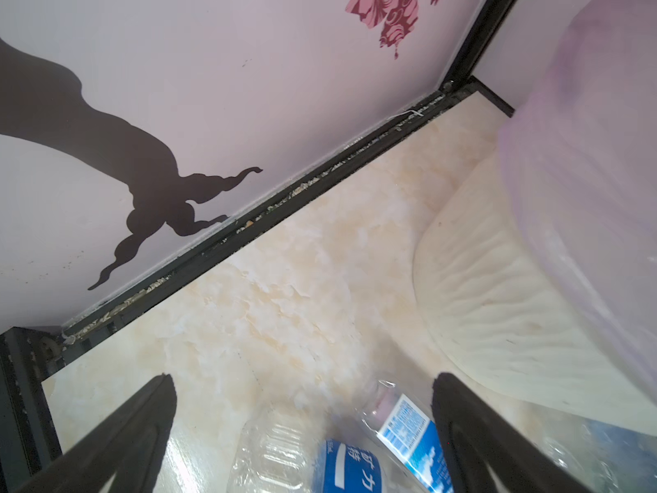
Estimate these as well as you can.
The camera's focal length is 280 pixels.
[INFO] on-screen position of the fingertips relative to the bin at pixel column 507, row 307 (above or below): below
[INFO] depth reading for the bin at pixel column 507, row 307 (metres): 0.185
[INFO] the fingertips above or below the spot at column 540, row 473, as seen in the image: above
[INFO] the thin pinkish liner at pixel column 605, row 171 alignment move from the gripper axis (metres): right: 0.119; up: 0.061
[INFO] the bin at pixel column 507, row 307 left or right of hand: right
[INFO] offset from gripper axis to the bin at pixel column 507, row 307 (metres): right: 0.141; down: 0.036
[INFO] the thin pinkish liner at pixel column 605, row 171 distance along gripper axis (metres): 0.042
